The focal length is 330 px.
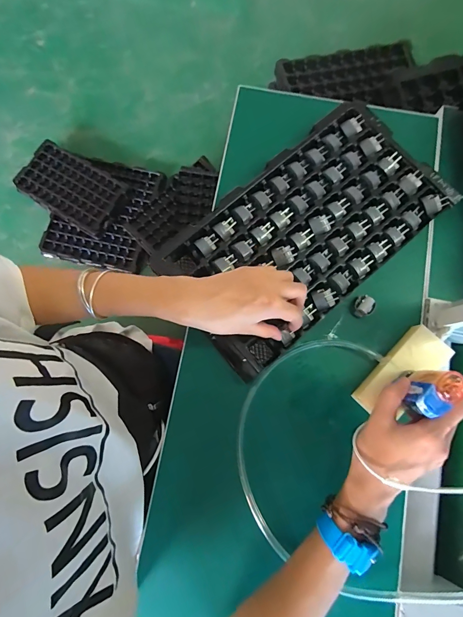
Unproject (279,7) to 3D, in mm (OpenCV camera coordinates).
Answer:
(214, -1322, 1451)

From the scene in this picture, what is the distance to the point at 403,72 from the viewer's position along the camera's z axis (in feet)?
1.978

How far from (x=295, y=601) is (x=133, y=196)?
1.248 metres

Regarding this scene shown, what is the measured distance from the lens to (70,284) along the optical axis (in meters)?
0.370

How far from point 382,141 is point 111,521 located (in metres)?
0.539

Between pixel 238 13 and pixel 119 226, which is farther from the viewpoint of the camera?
pixel 238 13

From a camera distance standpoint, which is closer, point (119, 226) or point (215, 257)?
point (215, 257)

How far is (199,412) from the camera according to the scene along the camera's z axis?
0.440 meters

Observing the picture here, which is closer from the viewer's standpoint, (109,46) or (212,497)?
(212,497)

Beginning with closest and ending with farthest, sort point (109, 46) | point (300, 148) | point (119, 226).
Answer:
point (300, 148), point (119, 226), point (109, 46)

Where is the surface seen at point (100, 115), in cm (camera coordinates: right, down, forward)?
(-56.0, -82.5, 140.8)

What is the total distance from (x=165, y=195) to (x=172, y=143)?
36.9cm

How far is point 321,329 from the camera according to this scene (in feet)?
1.399

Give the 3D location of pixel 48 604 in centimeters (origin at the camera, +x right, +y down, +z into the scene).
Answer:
(-11.6, 18.7, 20.7)

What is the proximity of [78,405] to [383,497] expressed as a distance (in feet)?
0.973

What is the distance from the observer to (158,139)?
1353mm

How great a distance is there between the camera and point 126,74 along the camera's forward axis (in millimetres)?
1431

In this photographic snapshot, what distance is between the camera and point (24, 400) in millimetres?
234

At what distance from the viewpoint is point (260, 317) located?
337 mm

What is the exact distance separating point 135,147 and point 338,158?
115.8 centimetres

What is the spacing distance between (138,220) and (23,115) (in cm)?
87.8

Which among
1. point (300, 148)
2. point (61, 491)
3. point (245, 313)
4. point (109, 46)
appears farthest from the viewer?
point (109, 46)

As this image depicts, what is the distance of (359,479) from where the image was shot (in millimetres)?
321
